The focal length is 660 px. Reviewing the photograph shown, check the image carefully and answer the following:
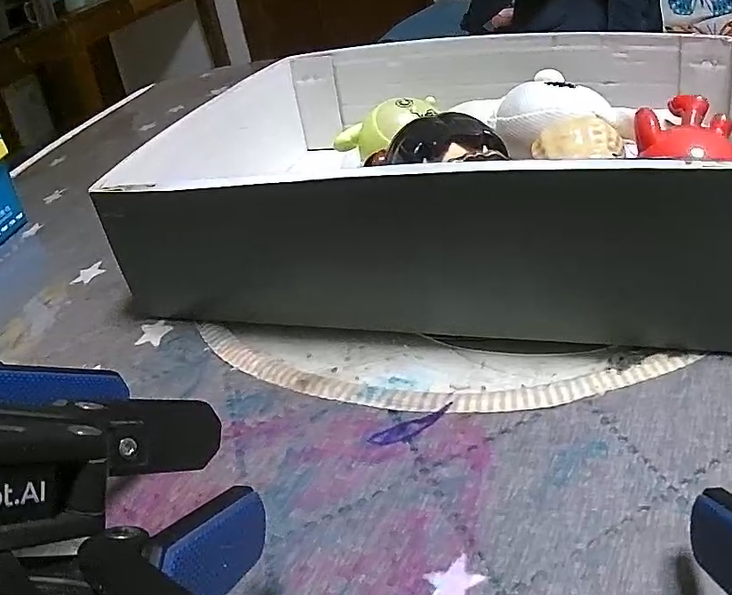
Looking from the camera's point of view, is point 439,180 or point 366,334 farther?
point 366,334

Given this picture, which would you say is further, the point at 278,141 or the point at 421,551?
the point at 278,141

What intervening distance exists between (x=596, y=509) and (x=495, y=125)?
0.724ft

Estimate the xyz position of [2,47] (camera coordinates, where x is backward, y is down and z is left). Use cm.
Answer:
(-212.4, -95.1, 142.5)

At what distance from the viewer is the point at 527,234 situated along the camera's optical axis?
20.8 cm

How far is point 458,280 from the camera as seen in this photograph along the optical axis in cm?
22.9

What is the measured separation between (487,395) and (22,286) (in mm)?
332

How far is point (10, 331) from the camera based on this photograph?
35.6 centimetres

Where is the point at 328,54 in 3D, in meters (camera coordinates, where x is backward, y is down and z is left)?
(-0.403, -0.154, 0.028)

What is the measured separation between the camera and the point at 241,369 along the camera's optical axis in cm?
26.7

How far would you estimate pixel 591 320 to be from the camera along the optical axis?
8.58 inches

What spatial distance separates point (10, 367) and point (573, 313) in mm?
183

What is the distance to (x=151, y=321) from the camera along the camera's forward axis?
0.320 metres

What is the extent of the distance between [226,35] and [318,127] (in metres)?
2.392

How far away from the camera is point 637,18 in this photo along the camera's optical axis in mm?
1174

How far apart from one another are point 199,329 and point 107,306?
79 millimetres

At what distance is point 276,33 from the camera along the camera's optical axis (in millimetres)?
2554

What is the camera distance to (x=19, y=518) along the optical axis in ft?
0.324

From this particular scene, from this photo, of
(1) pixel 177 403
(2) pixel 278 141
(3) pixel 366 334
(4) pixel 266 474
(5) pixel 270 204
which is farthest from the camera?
(2) pixel 278 141

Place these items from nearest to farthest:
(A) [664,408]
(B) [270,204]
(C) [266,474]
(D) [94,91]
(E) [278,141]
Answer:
(A) [664,408]
(C) [266,474]
(B) [270,204]
(E) [278,141]
(D) [94,91]

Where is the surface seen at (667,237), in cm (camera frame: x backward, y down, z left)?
(-18.9, -2.0, -9.3)

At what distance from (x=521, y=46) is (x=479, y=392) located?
0.739 feet
